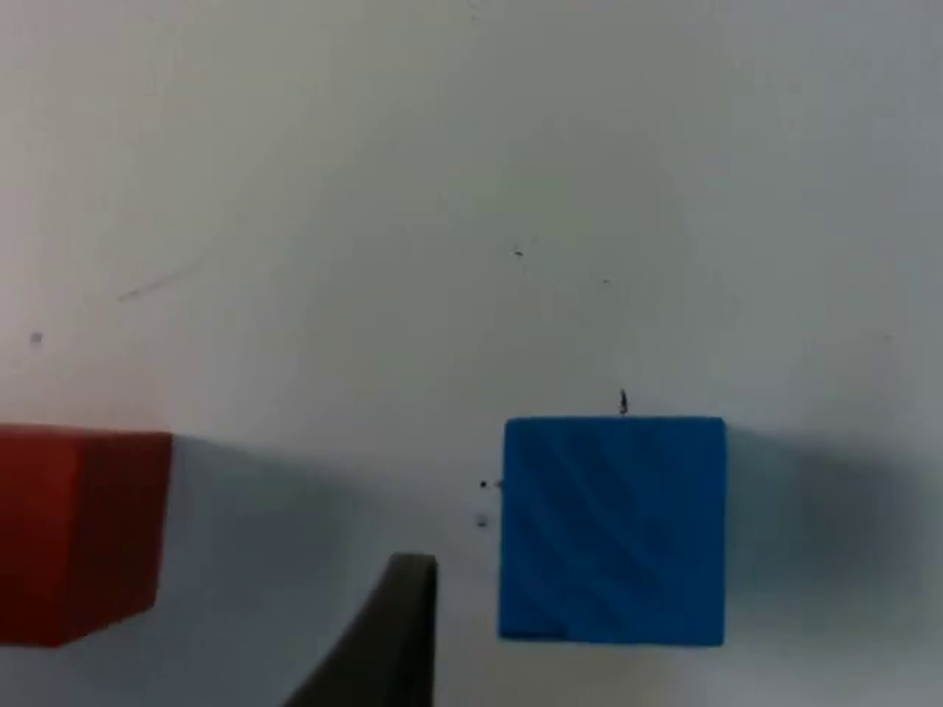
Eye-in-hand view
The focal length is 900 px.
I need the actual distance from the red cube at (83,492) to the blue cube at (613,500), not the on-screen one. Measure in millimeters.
131 millimeters.
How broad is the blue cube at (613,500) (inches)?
1.9 inches.
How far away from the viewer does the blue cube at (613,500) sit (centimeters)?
20.5 centimeters.
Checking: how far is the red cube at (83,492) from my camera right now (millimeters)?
225 millimeters.
